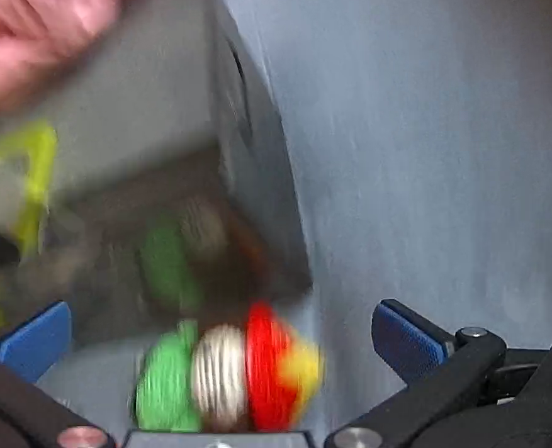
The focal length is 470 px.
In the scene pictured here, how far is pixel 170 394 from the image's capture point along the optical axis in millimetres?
262

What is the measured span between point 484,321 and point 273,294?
126mm

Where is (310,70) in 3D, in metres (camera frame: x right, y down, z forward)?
(0.031, -0.128, 0.379)

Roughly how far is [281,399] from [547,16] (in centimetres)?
33.4

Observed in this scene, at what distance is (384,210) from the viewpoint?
0.284m

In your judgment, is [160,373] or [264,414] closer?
[264,414]

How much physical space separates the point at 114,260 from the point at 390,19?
0.980 feet

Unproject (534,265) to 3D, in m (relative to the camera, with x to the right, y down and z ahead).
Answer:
(0.140, 0.023, 0.226)

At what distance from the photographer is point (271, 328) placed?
0.241 meters

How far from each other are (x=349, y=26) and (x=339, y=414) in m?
0.315

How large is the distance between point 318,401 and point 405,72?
0.239 m

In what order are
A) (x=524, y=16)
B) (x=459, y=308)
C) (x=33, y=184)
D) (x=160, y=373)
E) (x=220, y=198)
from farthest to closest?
(x=33, y=184), (x=524, y=16), (x=160, y=373), (x=459, y=308), (x=220, y=198)

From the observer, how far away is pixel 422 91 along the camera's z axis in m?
0.317

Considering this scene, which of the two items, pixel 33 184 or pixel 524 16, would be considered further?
pixel 33 184

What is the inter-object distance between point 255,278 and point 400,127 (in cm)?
14.2

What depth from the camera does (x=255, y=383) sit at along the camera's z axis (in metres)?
0.221

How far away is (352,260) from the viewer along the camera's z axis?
27.7 centimetres

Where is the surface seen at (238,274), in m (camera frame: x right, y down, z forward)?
(-0.021, 0.028, 0.266)

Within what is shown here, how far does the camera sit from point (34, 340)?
0.322ft

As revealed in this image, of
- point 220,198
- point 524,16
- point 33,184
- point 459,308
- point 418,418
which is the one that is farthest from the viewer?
point 33,184

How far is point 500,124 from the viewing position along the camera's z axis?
27.7cm

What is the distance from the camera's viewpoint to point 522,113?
0.893ft
